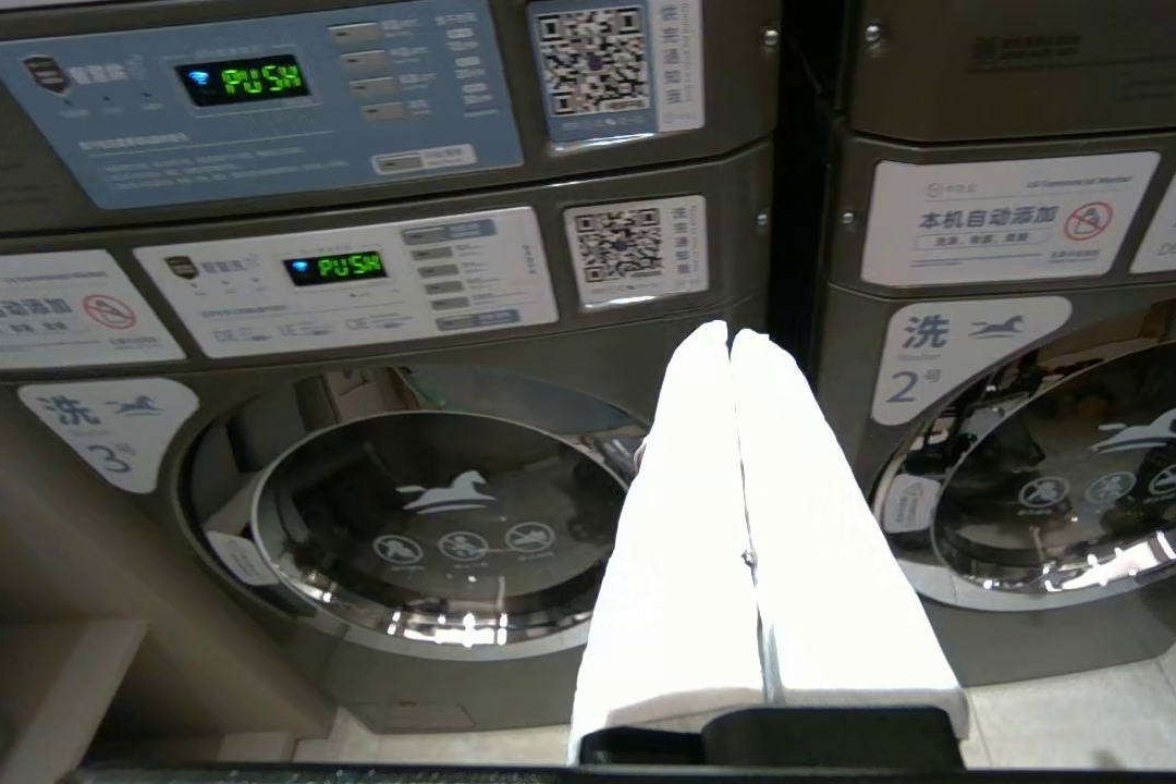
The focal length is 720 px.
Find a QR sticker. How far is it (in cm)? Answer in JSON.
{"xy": [641, 237], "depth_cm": 53.2}
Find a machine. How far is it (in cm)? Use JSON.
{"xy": [365, 230], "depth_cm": 49.9}
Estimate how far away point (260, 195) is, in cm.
47.3
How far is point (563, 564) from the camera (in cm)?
86.1
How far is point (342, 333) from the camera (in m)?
0.563
